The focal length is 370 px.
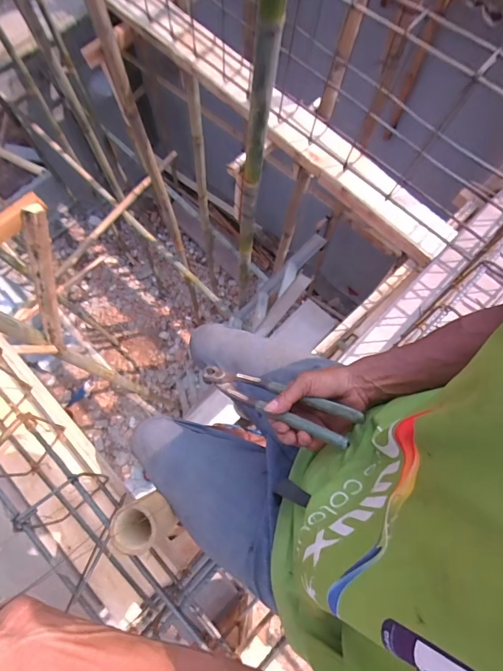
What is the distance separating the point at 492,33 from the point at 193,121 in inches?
63.37

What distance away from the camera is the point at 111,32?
152.2 centimetres

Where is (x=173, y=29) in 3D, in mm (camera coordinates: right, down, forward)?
(-315, -1228, 1503)

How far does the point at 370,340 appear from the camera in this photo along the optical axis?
117.0 centimetres

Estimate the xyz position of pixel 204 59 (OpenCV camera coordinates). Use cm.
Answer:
(-18.3, -108.6, 146.9)

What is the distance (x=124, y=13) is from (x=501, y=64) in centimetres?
151.8

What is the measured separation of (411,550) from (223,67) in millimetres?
1734

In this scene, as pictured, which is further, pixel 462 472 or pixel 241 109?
pixel 241 109

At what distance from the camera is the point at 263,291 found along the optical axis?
8.525 feet

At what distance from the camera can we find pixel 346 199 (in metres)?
1.327

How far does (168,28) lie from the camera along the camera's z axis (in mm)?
1508

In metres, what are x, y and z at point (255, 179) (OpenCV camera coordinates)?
(0.016, -0.595, 1.422)

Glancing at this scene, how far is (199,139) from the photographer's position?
236.7 cm

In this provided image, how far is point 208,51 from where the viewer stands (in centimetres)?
151.4

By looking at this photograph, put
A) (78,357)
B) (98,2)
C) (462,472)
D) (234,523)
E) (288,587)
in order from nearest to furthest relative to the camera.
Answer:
(462,472) < (288,587) < (234,523) < (98,2) < (78,357)

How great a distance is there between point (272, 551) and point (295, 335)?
2351mm

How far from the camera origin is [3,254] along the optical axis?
243.3cm

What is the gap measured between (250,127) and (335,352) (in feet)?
2.507

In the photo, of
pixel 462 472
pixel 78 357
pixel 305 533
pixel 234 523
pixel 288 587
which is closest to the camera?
pixel 462 472

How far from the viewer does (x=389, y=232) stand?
1.281 m

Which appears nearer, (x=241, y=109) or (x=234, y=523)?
(x=234, y=523)

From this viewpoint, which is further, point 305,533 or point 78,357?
point 78,357

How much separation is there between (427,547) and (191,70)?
1842mm
